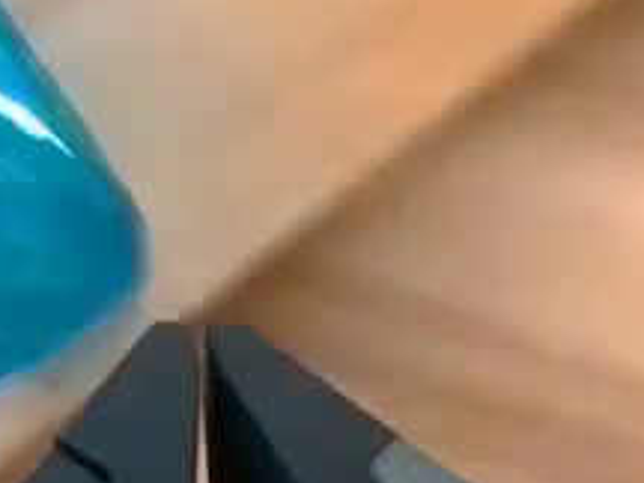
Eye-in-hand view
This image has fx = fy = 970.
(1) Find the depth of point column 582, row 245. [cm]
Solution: It's roughly 26.5 cm from the lens.
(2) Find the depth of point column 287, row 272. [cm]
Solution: It's roughly 27.1 cm from the lens.
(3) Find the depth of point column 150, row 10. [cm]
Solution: It's roughly 24.4 cm from the lens.
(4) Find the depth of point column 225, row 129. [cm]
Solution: It's roughly 23.4 cm from the lens.
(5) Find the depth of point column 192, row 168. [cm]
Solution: It's roughly 23.3 cm from the lens.
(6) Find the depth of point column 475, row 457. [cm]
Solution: It's roughly 25.6 cm from the lens.
